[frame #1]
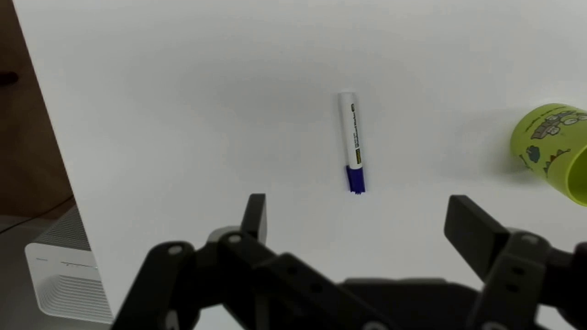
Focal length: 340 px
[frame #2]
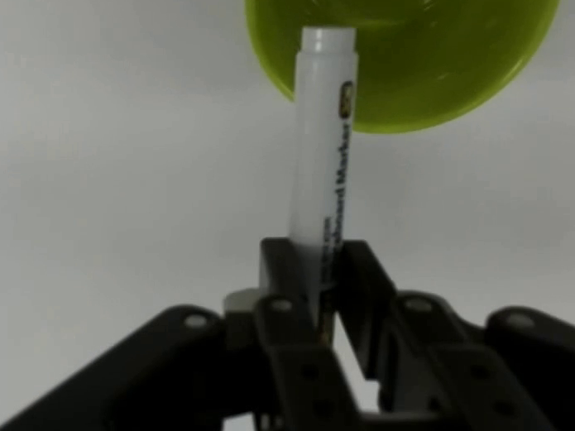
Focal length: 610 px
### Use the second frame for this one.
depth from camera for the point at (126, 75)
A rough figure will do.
300 mm

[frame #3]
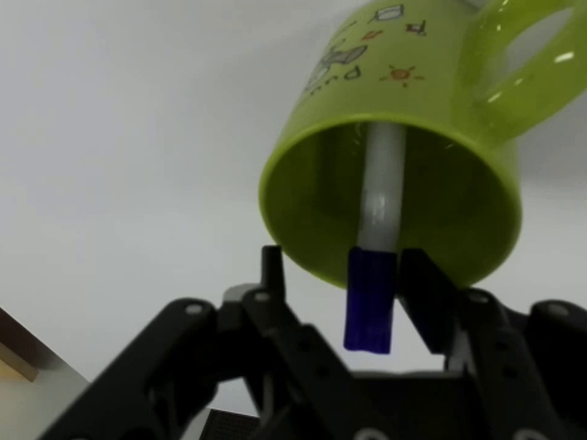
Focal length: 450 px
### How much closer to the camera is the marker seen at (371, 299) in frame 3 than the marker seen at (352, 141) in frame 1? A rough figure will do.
244 mm

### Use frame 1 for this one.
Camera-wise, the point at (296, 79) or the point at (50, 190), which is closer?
The point at (296, 79)

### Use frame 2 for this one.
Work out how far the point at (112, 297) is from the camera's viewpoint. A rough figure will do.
397 mm

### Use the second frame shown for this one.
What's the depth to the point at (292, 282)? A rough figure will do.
143 mm

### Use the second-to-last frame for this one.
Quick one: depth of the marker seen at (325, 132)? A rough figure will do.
153 mm

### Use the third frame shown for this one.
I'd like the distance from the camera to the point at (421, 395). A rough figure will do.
92 mm

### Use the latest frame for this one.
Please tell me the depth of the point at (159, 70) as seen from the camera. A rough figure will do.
249 mm

